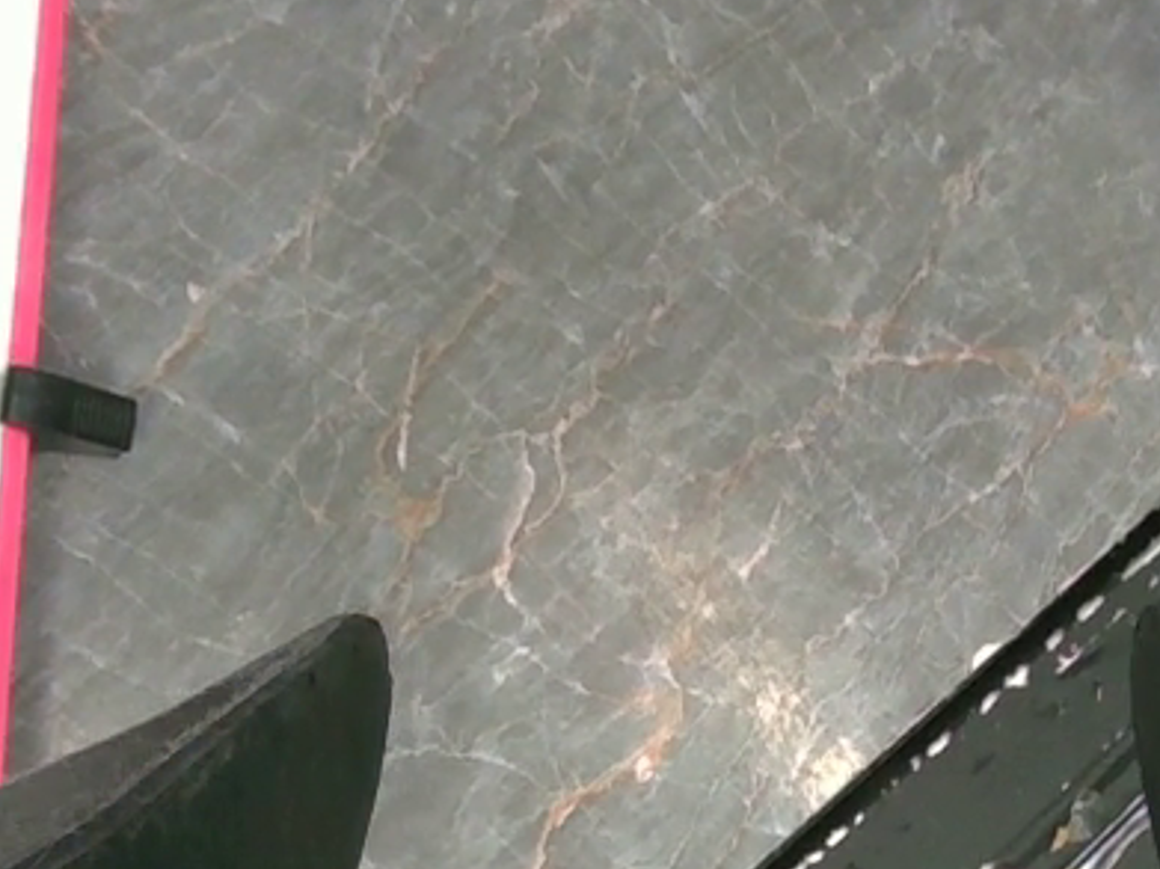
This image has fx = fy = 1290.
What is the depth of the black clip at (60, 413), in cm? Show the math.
Actual size ~ 2.9 cm
Opposite edges: (2, 397), (136, 435)
Size in the image = sqrt((136 - 2)**2 + (435 - 397)**2) = 139 px
Depth = focal length * actual size / size in the image = 1290 * 2.9 / 139 = 26.9 cm
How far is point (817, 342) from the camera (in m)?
0.38
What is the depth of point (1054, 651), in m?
0.40
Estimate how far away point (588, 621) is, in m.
0.35
